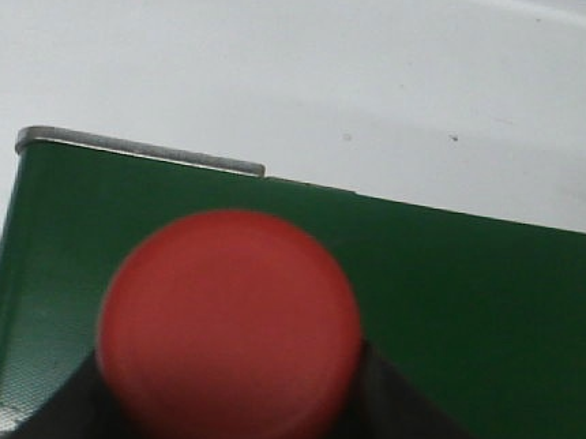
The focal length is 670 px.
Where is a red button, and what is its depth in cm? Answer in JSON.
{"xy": [230, 330], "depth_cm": 9.8}
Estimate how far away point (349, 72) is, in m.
0.334
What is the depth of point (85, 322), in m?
0.198
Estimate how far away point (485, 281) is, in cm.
22.7
